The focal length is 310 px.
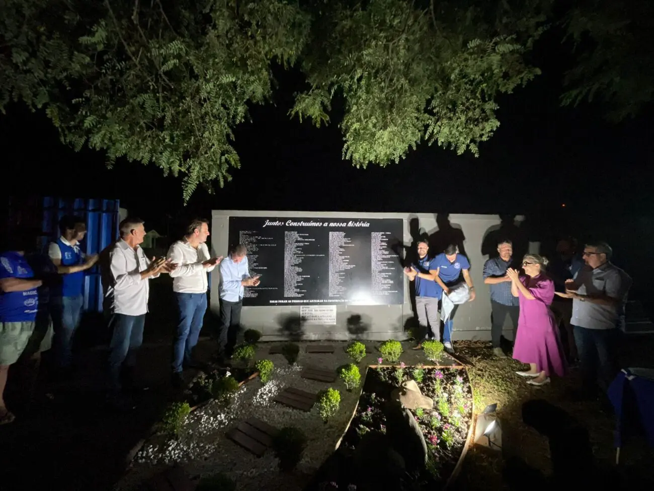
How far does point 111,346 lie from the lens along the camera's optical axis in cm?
389

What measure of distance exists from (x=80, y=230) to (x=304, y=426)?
4.50 m

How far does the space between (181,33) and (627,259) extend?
13583 mm

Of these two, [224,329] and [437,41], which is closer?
[437,41]

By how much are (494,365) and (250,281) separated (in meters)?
4.85

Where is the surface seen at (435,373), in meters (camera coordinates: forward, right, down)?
(5.02, 1.74, 2.05)

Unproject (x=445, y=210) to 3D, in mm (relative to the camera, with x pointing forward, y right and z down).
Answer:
(13617, 5138, -1527)

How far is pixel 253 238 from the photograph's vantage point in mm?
6711

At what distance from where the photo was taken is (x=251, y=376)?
4.89m

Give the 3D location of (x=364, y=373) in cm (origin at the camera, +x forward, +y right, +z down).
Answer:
(522, 62, 213)

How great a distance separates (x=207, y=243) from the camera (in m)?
7.68

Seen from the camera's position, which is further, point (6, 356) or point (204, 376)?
point (204, 376)

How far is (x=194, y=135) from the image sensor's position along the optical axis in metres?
4.16

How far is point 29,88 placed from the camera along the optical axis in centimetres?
360

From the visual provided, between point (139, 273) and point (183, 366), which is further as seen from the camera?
point (183, 366)

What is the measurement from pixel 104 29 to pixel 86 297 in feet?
17.4

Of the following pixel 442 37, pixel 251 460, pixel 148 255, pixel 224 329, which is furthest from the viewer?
pixel 148 255

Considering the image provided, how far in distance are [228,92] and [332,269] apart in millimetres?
4024

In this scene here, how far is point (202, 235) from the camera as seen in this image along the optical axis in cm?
482

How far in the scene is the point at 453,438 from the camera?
376 centimetres

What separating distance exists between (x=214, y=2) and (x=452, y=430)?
19.4 ft

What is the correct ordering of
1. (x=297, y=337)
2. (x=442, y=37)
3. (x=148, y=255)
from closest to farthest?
1. (x=442, y=37)
2. (x=297, y=337)
3. (x=148, y=255)

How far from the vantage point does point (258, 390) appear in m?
4.57
